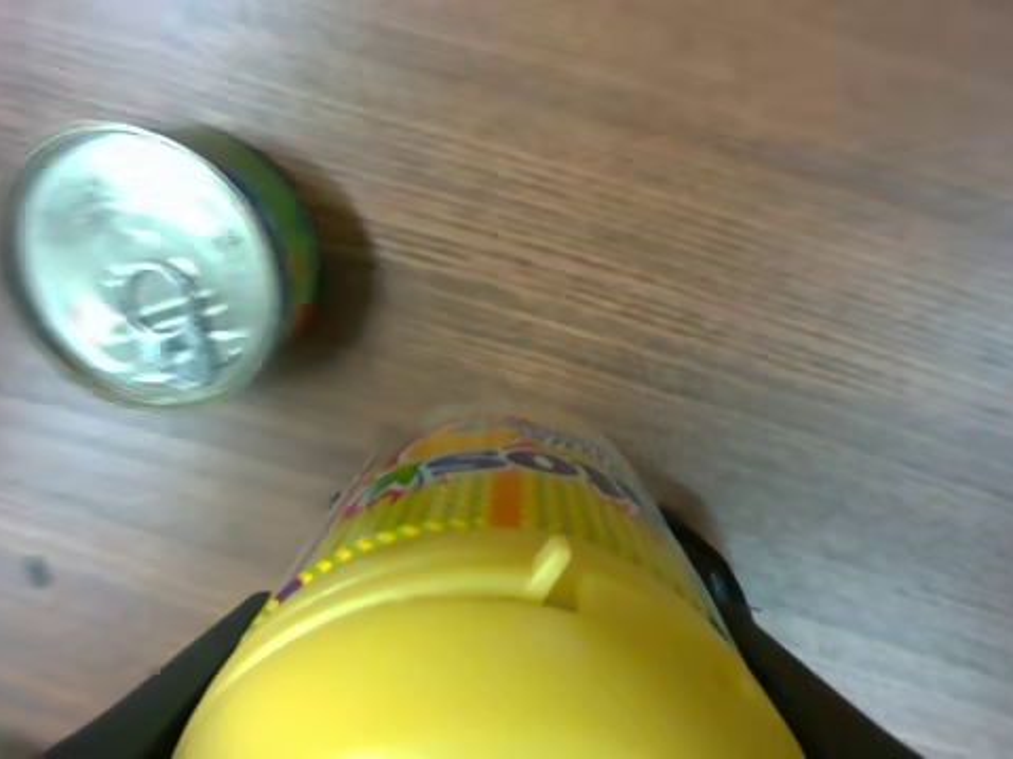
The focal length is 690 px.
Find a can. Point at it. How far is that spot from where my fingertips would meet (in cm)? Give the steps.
Where the fingertips would meet: at (490, 628), depth ≈ 9.5 cm
Can: at (157, 232), depth ≈ 17.1 cm
Forward = object depth − fingertip depth = 17.1 − 9.5 = 7.6 cm
Right of the fingertips ≈ -8.4 cm
Down from the fingertips ≈ -7.1 cm
Straight-line distance = √(forward² + right² + down²) = √(7.6² + (-8.4)² + (-7.1)²) = 13.4 cm
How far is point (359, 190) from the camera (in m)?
0.195
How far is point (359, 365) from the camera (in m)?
0.215
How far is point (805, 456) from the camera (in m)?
0.213
